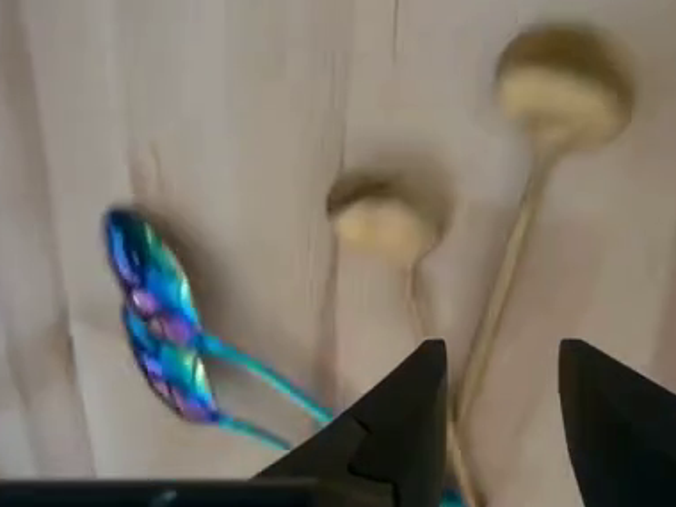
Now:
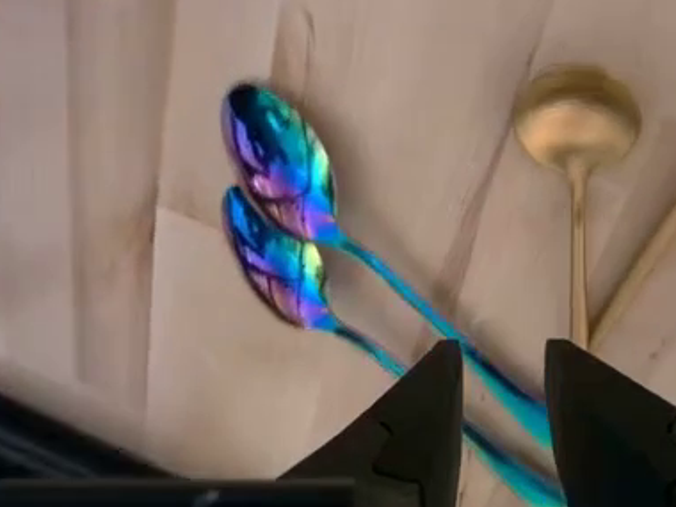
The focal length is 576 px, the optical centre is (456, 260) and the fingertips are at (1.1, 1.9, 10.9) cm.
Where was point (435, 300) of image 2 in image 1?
[313, 385]
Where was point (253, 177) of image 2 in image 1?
[132, 293]
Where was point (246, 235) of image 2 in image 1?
[145, 343]
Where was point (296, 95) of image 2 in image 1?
[158, 212]
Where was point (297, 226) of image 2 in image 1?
[178, 336]
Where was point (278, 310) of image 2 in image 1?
[181, 412]
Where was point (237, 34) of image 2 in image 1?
[99, 162]
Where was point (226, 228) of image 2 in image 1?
[128, 338]
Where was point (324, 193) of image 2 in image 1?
[191, 304]
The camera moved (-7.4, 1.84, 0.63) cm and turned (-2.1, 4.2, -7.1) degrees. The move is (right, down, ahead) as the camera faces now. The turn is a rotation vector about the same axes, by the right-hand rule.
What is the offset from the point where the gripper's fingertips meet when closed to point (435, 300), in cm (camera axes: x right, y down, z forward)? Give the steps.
Same point in image 1: (313, 385)
Lens distortion: small
With the camera's turn undone = (313, 385) rotated by (2.1, -4.2, 7.1) degrees = (255, 344)
Parallax in x = 255 - 435 = -180 px
Pixels from centre = 255 - 456 = -201 px
Depth = (focal length · move right - pixels from centre · move ahead) / parallax = (576 · (-7.4) - (-201) · 0.63) / (-180) = (-4262.4 - (-126.63)) / (-180) = -4135.77 / (-180) = 23.0 cm
Right of the camera = (x - centre x) · depth / focal length = (435 - 456) · 23.0 / 576 = -0.8 cm
Down from the camera = (y - centre y) · depth / focal length = (300 - 260) · 23.0 / 576 = 1.6 cm
From the fingertips = (right, down, depth) - fingertips = (-0.8, 1.6, 23.0) - (1.1, 1.9, 10.9) = (-1.9, -0.3, 12.1) cm
Would closing now pinch that exact spot? no
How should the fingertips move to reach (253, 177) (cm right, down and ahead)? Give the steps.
Same point in image 1: (132, 293)
Lens distortion: small
With the camera's turn undone = (132, 293) rotated by (2.1, -4.2, 7.1) degrees = (74, 228)
Parallax in x = 74 - 253 = -179 px
Pixels from centre = 74 - 456 = -382 px
Depth = (focal length · move right - pixels from centre · move ahead) / parallax = (576 · (-7.4) - (-382) · 0.63) / (-179) = (-4262.4 - (-240.66)) / (-179) = -4021.74 / (-179) = 22.5 cm
Right of the camera = (x - centre x) · depth / focal length = (253 - 456) · 22.5 / 576 = -7.9 cm
Down from the camera = (y - centre y) · depth / focal length = (177 - 260) · 22.5 / 576 = -3.2 cm
From the fingertips = (right, down, depth) - fingertips = (-7.9, -3.2, 22.5) - (1.1, 1.9, 10.9) = (-9.0, -5.1, 11.6) cm
Would closing now pinch that exact spot? no
